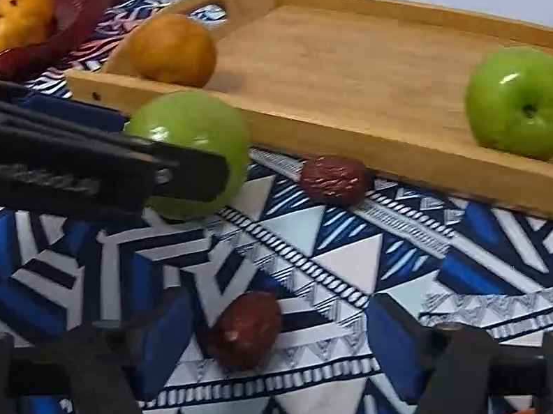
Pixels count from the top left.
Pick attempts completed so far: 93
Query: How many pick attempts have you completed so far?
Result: I have completed 93 pick attempts so far.
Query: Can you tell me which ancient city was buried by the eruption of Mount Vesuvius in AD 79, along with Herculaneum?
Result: Pompeii
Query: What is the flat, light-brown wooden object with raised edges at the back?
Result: A wooden tray
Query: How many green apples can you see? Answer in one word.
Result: Two
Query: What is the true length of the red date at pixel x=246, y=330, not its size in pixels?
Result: 3.0 centimetres
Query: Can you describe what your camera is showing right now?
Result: Fruit, including green apples and wrinkled dark red dates, sits on and around a wooden tray on a blue and white patterned cloth, with parts of a gripper in view.
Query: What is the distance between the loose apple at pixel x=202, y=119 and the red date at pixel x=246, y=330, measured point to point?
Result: 9.0 centimetres
